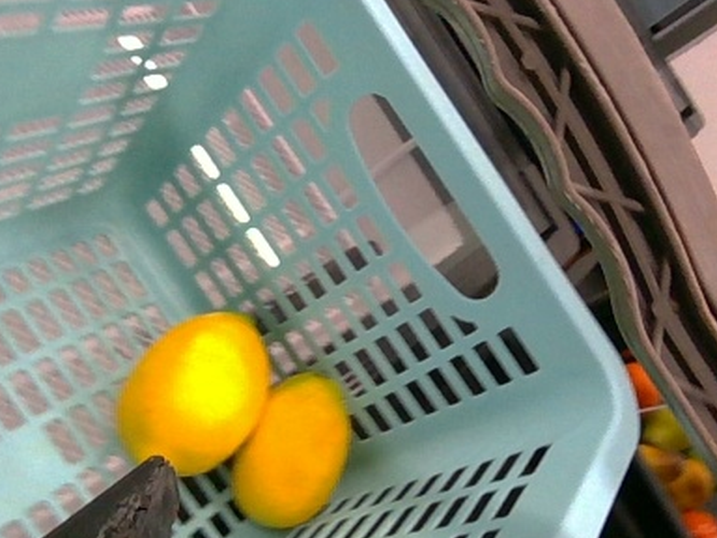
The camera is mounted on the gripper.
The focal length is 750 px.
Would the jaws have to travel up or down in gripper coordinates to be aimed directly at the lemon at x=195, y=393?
Down.
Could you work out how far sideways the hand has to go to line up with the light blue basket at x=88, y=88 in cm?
Left 14.0 centimeters.
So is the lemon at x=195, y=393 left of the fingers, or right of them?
Left.
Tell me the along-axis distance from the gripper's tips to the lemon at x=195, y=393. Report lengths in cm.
Roughly 20.9 centimeters.
